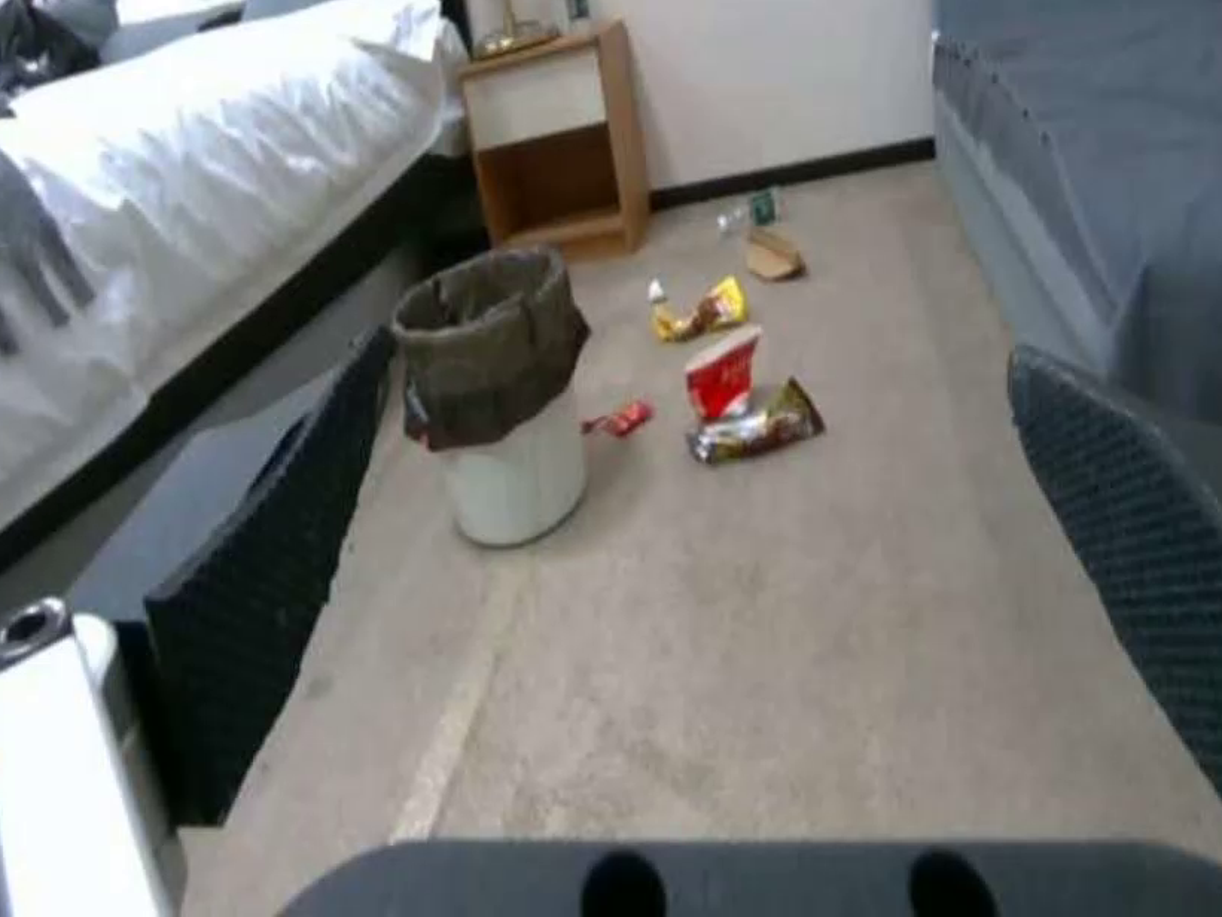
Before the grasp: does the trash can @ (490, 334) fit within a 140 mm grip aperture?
No.

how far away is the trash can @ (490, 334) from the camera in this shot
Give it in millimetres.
911 mm.

